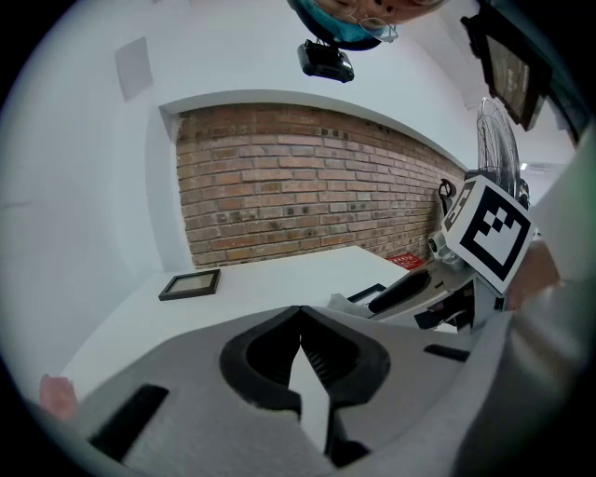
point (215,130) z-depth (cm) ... 49.3
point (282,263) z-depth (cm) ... 44.6
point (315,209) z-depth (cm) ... 70.6
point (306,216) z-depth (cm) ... 70.2
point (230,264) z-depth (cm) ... 64.3
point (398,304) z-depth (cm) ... 12.2
